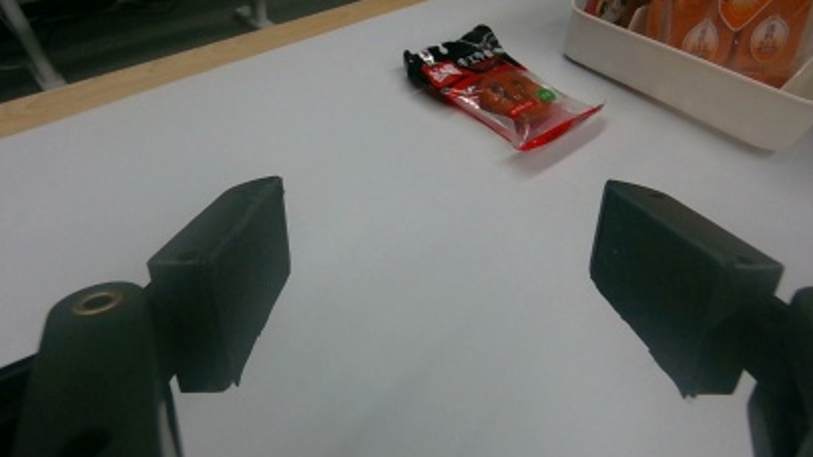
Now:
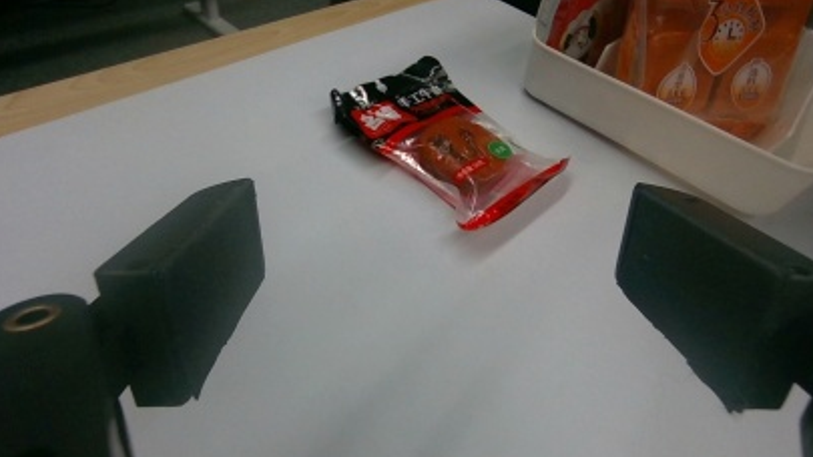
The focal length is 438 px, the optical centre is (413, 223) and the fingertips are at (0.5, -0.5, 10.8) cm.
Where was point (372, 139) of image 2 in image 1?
[439, 88]
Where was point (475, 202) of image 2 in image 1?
[527, 133]
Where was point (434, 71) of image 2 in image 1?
[487, 37]
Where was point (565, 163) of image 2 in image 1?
[600, 107]
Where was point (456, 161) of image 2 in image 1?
[510, 102]
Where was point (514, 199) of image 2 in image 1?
[560, 131]
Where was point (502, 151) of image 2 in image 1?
[548, 96]
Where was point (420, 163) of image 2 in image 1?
[480, 104]
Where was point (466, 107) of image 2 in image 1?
[515, 66]
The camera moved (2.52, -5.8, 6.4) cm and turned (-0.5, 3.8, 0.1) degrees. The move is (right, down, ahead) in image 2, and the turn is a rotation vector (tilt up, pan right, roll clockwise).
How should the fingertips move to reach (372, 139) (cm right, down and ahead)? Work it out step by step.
In image 1: (439, 88)
Lens distortion: small
With the camera's turn undone = (439, 88) rotated by (0.5, -3.8, -0.1) degrees = (410, 84)
Shift in y = 84 - 139 = -55 px
Pixels from centre = 84 - 223 = -139 px
Depth = (focal length * move down - pixels from centre * move ahead) / shift = (438 * (-5.8) - (-139) * 6.4) / (-55) = (-2540.4 - (-889.6)) / (-55) = -1650.8 / (-55) = 30.0 cm
Right of the camera = (x - centre x) * depth / focal length = (372 - 413) * 30.0 / 438 = -2.8 cm
Down from the camera = (y - centre y) * depth / focal length = (139 - 223) * 30.0 / 438 = -5.8 cm
Offset = (right, down, depth) - fingertips = (-2.8, -5.8, 30.0) - (0.5, -0.5, 10.8) = (-3.3, -5.3, 19.2) cm
Is that point where the fingertips would close? no
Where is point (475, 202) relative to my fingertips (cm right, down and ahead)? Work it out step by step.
In image 1: (527, 133)
Lens distortion: small
With the camera's turn undone = (527, 133) rotated by (0.5, -3.8, -0.1) degrees = (496, 130)
Shift in y = 130 - 202 = -72 px
Pixels from centre = 130 - 223 = -93 px
Depth = (focal length * move down - pixels from centre * move ahead) / shift = (438 * (-5.8) - (-93) * 6.4) / (-72) = (-2540.4 - (-595.2)) / (-72) = -1945.2 / (-72) = 27.0 cm
Right of the camera = (x - centre x) * depth / focal length = (475 - 413) * 27.0 / 438 = 3.8 cm
Down from the camera = (y - centre y) * depth / focal length = (202 - 223) * 27.0 / 438 = -1.3 cm
Offset = (right, down, depth) - fingertips = (3.8, -1.3, 27.0) - (0.5, -0.5, 10.8) = (3.3, -0.8, 16.2) cm
Is that point where the fingertips would close? no
